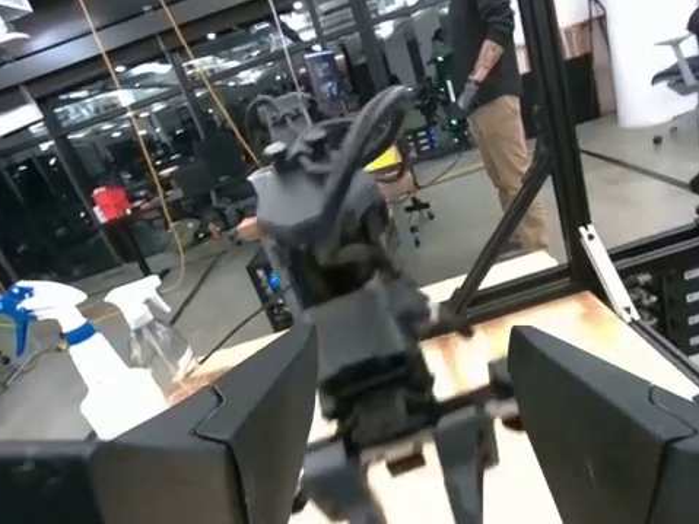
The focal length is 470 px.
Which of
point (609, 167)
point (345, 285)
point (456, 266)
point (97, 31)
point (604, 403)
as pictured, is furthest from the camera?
point (97, 31)

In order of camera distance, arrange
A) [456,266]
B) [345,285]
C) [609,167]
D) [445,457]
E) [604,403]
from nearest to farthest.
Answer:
[604,403], [445,457], [345,285], [456,266], [609,167]

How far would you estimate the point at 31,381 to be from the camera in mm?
3710

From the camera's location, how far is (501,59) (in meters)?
2.033

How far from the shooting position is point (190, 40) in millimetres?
4598

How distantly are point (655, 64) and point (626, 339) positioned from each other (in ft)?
13.666

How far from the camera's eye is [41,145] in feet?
15.789

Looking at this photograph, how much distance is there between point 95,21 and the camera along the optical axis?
454.4 cm

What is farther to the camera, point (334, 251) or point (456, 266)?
point (456, 266)

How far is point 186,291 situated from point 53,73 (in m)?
2.546

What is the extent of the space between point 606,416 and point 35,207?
5.892 m

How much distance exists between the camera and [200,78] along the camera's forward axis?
467.2 centimetres

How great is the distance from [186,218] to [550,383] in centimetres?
501.3

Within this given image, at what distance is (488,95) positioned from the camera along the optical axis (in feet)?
7.048

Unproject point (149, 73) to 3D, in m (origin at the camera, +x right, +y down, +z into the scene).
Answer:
(-1.921, -1.817, 4.670)

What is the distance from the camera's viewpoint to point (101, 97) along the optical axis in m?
4.715

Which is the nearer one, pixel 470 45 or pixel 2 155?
pixel 470 45

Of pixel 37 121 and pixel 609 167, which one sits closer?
pixel 609 167

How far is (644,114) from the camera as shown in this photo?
155.63 inches

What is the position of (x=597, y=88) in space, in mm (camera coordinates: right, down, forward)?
(2472, -1729, 4553)

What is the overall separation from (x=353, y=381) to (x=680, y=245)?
2.365 feet

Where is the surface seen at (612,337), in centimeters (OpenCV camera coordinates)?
(35.4, 10.2, 61.3)

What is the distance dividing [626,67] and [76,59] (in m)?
5.024
